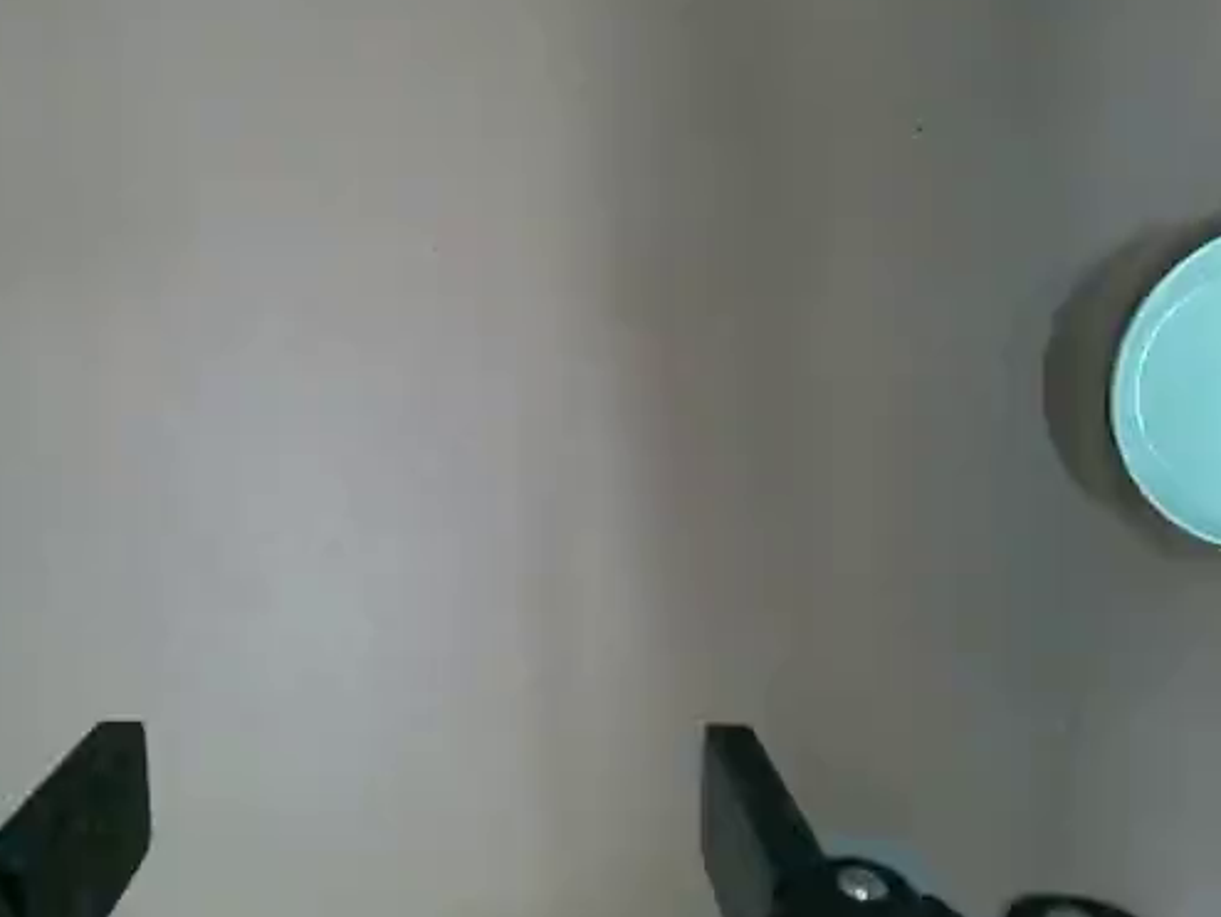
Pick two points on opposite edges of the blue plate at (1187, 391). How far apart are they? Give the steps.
Real span ≈ 16.7 cm
Edge pixels: (1188, 255), (1188, 532)
Span in the image = 532 − 255 = 277 px
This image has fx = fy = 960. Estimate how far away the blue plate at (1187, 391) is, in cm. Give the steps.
Depth = focal length × real span ÷ span in the image = 960 × 16.7 ÷ 277 = 57.9 cm
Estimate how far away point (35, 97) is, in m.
0.577
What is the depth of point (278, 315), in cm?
59.2
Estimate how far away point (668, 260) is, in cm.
58.3
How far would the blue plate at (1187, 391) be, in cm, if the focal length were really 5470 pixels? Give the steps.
Depth = focal length × real span ÷ span in the image = 5470 × 16.7 ÷ 277 = 329.8 cm
